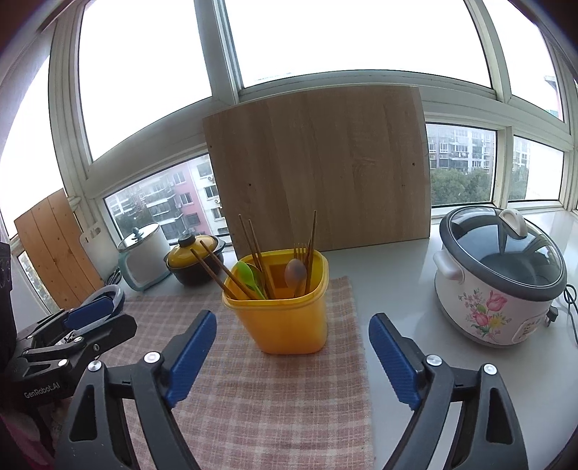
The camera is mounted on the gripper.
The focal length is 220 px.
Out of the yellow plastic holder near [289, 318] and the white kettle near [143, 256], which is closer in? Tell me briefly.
The yellow plastic holder is closer to the camera.
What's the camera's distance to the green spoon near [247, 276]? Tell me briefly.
About 33.6 centimetres.
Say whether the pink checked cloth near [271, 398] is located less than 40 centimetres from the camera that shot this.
yes
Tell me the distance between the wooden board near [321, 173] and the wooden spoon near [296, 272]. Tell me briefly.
Close to 28.0 centimetres.
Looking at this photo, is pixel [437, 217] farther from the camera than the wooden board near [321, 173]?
yes
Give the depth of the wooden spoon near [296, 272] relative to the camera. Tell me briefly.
About 33.5 centimetres.
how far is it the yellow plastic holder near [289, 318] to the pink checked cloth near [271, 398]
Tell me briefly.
Around 13.7 centimetres, point to point.
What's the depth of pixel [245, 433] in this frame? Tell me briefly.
Roughly 21.5 centimetres.
